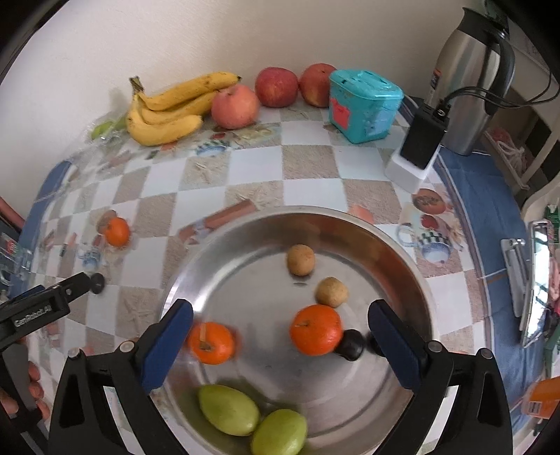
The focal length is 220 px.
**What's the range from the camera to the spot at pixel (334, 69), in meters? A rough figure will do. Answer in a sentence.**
Relative to the camera, the spot at pixel (334, 69) sits at a depth of 0.26 m.

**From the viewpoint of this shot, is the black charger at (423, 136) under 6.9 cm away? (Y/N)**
N

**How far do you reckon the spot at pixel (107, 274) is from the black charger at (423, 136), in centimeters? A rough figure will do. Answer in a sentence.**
Going straight from the spot at pixel (107, 274) to the black charger at (423, 136) covers 40 cm.

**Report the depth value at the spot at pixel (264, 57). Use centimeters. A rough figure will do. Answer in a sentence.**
The camera is separated from the spot at pixel (264, 57) by 29 cm.

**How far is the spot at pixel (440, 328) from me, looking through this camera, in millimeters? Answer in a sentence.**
Seen from the camera, the spot at pixel (440, 328) lies at a depth of 153 mm.

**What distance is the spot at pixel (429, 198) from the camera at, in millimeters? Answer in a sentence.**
Seen from the camera, the spot at pixel (429, 198) lies at a depth of 216 mm.

